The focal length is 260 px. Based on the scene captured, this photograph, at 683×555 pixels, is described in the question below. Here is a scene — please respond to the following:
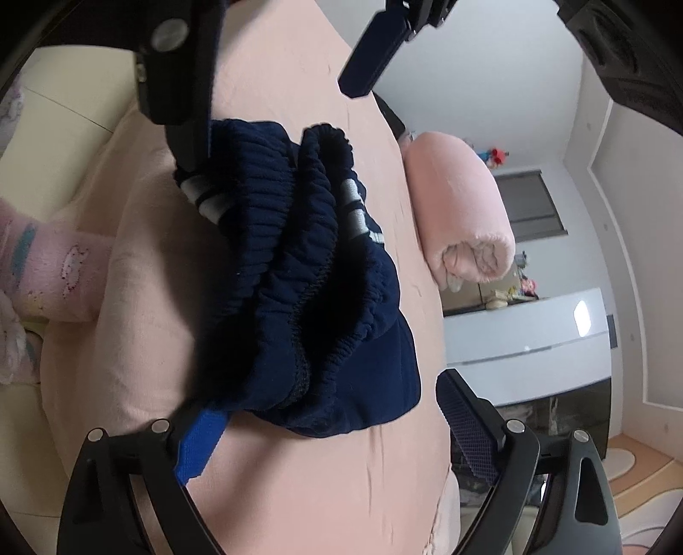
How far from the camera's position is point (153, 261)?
0.294 ft

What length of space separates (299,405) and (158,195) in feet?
0.38

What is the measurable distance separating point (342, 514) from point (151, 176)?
274 millimetres

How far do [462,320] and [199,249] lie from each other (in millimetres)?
2072

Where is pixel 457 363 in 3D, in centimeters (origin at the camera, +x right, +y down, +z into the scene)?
(89.1, 49.4, 184.1)

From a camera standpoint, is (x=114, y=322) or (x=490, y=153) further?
(x=490, y=153)

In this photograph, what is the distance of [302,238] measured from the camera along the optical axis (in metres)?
0.10

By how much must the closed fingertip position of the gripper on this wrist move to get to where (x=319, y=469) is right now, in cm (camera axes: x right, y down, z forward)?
(-1.7, 8.8, 3.5)

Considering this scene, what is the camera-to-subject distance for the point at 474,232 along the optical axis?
0.81 meters

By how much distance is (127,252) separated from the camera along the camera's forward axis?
0.259ft

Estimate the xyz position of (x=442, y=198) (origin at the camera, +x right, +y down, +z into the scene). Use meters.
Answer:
(0.364, -0.359, 0.854)

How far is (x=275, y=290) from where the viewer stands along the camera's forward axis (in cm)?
10.2

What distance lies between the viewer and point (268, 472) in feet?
0.40

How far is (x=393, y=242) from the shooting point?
0.50 m

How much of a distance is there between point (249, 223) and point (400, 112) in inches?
86.39

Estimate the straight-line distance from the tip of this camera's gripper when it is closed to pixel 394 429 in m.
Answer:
0.26

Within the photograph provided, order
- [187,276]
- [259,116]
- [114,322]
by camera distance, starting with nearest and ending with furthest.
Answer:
[114,322] < [187,276] < [259,116]

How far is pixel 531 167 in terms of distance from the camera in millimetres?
2240

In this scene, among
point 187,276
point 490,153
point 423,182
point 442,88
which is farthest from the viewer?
point 490,153

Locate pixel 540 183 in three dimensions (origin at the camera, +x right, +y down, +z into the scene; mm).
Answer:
(2314, -1339, 2201)

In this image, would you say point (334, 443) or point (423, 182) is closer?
point (334, 443)

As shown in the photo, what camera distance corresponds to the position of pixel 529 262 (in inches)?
78.71

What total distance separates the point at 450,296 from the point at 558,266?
3.942 ft

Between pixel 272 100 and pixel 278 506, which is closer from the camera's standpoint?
pixel 278 506

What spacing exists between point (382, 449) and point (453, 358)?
1.79 meters

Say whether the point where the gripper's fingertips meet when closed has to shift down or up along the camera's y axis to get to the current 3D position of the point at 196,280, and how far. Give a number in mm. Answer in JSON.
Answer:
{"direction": "up", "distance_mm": 45}

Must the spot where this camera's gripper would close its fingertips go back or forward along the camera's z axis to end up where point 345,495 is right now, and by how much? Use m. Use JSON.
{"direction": "forward", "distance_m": 0.057}
